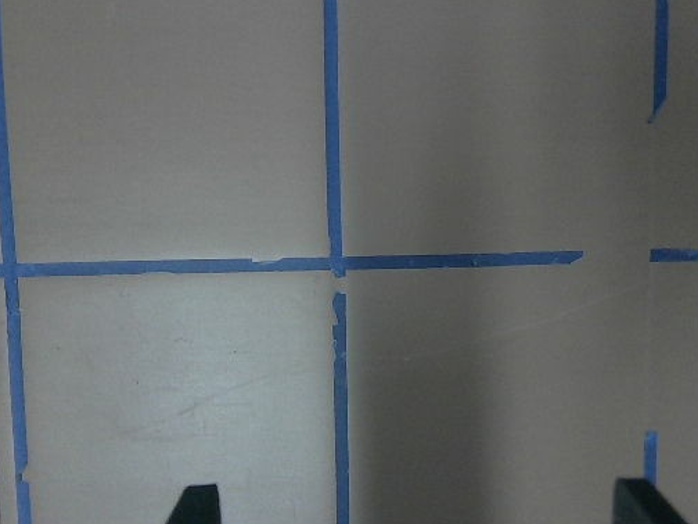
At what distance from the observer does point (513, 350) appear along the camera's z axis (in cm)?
49.1

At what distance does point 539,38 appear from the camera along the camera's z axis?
474 mm

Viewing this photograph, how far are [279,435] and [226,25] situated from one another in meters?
0.309

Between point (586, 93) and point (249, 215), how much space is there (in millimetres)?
268

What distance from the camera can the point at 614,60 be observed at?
0.476 metres

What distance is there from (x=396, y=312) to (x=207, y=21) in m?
0.256

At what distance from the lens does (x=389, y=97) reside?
476mm

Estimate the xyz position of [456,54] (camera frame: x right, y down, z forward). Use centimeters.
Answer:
(7.9, -15.3, 47.4)

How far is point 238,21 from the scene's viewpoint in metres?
0.471

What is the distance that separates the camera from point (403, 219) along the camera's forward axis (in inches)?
19.01

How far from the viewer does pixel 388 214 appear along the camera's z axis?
0.483m

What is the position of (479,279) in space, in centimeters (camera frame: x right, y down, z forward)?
(10.0, 1.3, 48.7)

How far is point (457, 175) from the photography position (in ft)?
1.578

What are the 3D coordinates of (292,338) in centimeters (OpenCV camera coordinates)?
(-4.3, 5.8, 48.9)

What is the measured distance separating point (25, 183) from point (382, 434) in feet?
1.070

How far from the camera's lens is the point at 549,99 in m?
0.478

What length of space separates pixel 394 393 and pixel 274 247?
144mm

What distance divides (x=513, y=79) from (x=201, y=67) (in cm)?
23.0
